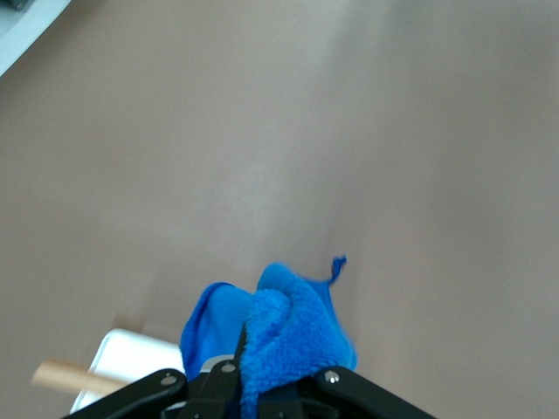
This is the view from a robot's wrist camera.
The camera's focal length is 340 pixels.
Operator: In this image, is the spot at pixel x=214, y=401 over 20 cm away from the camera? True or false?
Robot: false
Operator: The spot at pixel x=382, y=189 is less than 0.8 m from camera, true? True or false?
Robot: true
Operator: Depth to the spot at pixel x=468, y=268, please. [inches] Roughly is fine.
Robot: Its depth is about 16 in.
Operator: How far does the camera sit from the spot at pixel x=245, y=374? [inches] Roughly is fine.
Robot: 4 in.
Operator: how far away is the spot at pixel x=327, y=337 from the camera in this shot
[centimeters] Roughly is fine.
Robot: It's 11 cm away.
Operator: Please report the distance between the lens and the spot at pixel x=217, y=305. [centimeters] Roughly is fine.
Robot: It's roughly 16 cm from the lens.
